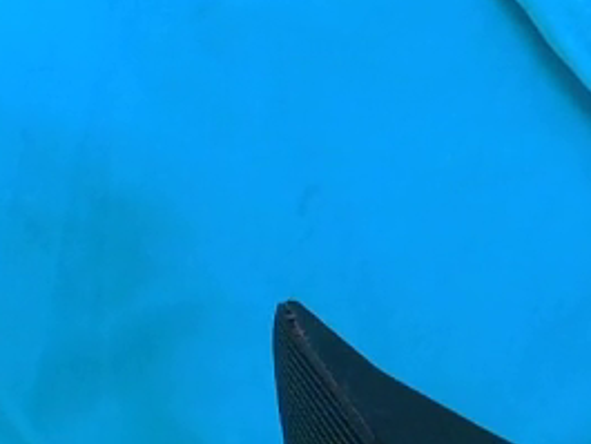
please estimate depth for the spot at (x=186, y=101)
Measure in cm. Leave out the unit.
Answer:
26.5
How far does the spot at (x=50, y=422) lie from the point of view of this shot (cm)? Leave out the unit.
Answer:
26.3
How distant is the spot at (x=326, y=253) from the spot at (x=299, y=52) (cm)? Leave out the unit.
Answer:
6.1
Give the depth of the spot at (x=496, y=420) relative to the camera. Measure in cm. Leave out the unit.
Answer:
27.3
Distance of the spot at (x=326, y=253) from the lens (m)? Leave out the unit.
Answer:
0.267
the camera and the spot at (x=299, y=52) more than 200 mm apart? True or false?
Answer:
True.
